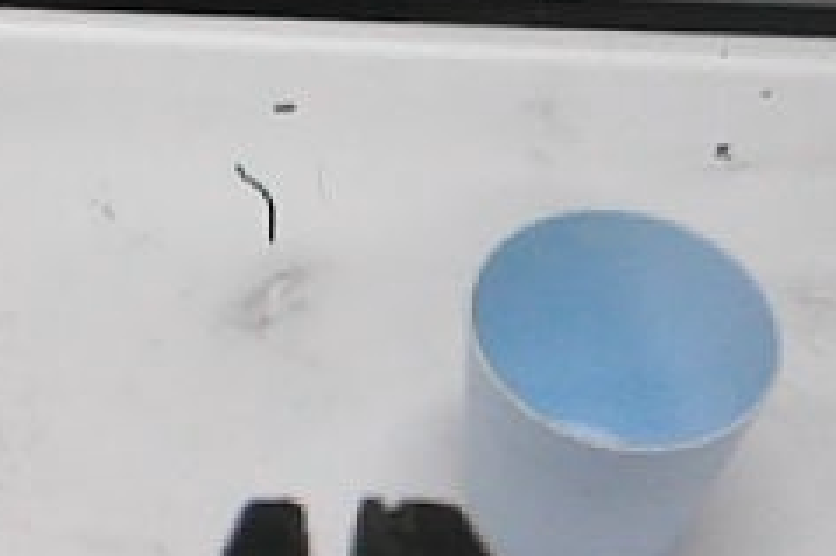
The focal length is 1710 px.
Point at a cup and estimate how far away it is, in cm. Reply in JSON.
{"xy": [620, 330], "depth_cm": 46.0}
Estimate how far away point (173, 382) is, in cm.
49.1
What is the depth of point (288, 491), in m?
0.469
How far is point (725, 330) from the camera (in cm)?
43.6
